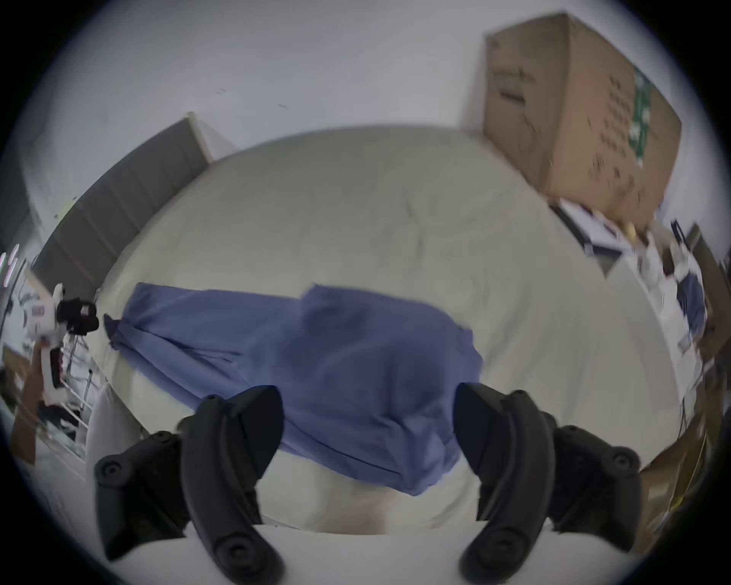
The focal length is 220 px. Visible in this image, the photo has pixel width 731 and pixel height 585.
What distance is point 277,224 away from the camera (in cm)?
36.6

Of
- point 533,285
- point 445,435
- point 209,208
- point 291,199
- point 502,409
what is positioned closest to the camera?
point 502,409

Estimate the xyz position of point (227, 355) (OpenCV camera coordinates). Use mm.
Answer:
(-172, 78, 227)

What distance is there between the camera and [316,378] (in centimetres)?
19.9

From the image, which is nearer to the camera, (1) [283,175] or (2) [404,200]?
(2) [404,200]

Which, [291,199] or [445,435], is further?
[291,199]

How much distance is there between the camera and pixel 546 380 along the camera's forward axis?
6.97 inches

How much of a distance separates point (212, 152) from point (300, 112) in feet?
2.11

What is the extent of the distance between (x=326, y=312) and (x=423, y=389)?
0.13m

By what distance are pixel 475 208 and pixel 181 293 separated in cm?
55.6

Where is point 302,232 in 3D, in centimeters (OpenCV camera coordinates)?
(-10.5, -10.0, 34.2)

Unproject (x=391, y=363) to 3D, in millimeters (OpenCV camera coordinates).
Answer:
(26, 68, 201)

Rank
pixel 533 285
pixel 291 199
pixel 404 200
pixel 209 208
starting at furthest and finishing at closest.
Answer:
pixel 209 208, pixel 291 199, pixel 404 200, pixel 533 285

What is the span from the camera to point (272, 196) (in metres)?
0.44

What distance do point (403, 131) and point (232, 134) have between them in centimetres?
93.2

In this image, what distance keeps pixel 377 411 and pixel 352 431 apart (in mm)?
29

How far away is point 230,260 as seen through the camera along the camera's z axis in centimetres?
32.7

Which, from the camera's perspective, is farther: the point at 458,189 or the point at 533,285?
the point at 458,189

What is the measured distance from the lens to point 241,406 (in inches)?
2.70

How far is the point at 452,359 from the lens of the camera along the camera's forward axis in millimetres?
193

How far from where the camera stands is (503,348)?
8.20 inches

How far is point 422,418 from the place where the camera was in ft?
0.54

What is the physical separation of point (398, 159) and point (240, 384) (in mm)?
582
